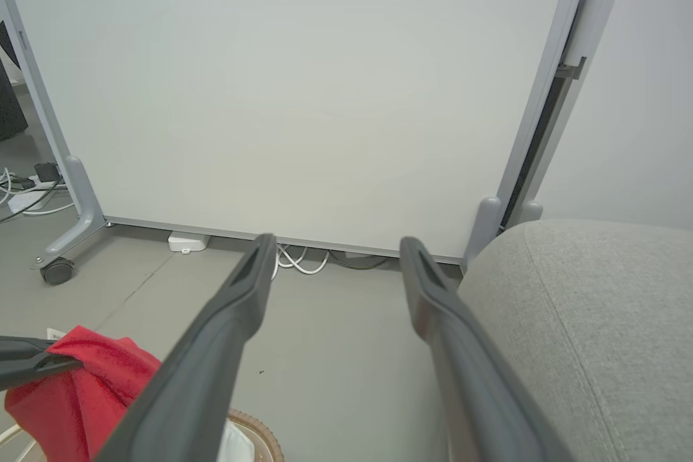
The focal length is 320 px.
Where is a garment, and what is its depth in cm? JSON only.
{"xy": [67, 408], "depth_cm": 19.3}
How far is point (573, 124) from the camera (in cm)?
53.1
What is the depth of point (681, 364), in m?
0.187
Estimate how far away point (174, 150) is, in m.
0.677
